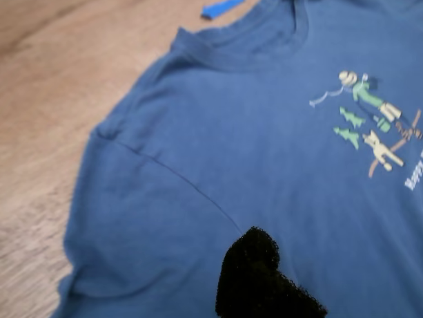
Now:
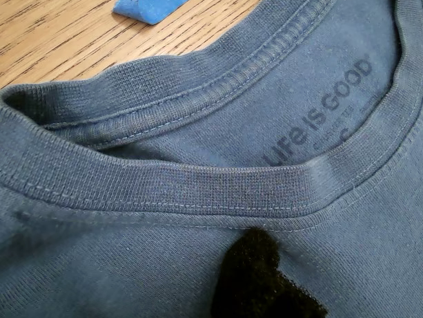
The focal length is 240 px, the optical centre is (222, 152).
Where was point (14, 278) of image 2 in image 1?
[180, 67]
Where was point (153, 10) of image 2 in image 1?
[213, 15]
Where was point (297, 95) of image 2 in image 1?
[259, 38]
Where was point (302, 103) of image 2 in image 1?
[261, 40]
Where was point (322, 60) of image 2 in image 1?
[267, 29]
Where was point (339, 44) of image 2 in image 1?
[273, 26]
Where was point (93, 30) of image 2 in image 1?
[195, 20]
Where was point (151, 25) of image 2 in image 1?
[212, 19]
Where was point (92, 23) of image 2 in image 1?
[195, 18]
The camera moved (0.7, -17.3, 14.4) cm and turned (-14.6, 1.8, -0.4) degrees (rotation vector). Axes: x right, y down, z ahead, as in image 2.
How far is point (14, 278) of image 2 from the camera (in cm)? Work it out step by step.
In image 1: (180, 67)
Lens distortion: small
Without the rotation = (180, 67) rotated by (14.6, -1.8, 0.4) degrees = (167, -12)
Parallax in y = -12 − 278 = -290 px
Pixels from centre = -12 − 152 = -164 px
Depth = (focal length × move down − pixels from centre × move ahead) / parallax = (240 × (-17.3) − (-164) × 14.4) / (-290) = (-4152 − (-2361.6)) / (-290) = -1790.4 / (-290) = 6.2 cm
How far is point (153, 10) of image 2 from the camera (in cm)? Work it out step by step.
In image 1: (213, 15)
Lens distortion: small
Without the rotation = (213, 15) rotated by (14.6, -1.8, 0.4) degrees = (204, -83)
Parallax in y = -83 − 10 = -93 px
Pixels from centre = -83 − 152 = -235 px
Depth = (focal length × move down − pixels from centre × move ahead) / parallax = (240 × (-17.3) − (-235) × 14.4) / (-93) = (-4152 − (-3384)) / (-93) = -768 / (-93) = 8.3 cm
